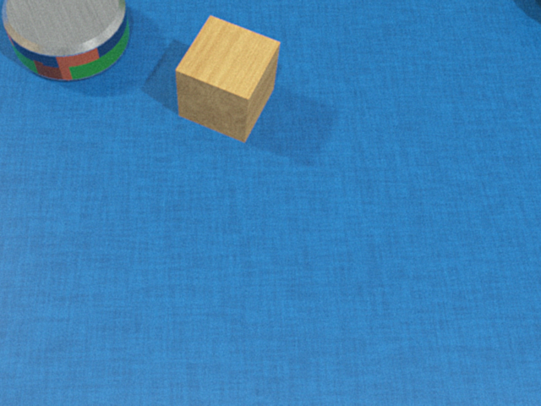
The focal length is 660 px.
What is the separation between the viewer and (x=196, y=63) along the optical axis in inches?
16.49

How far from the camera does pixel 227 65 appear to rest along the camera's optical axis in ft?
1.38

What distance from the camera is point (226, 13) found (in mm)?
507

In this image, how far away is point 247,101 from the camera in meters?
0.41

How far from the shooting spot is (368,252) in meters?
0.42

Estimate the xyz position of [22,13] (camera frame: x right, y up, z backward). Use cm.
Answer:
(-17.1, 13.0, -44.6)

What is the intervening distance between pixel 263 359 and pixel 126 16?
0.26 metres

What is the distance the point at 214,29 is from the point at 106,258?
6.50 inches

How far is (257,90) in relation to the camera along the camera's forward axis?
0.42 meters

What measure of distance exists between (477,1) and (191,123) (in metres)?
0.26

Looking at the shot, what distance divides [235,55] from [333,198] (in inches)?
4.48

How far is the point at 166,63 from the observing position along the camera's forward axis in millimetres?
480

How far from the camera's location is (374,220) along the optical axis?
0.44 meters

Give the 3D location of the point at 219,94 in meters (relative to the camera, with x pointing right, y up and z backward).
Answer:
(-0.033, 0.069, -0.418)

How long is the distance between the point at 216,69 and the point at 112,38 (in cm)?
8.7

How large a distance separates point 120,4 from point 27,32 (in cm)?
6.6

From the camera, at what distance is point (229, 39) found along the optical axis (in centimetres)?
43.0

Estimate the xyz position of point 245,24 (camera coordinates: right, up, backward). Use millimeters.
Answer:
(-19, 137, -503)
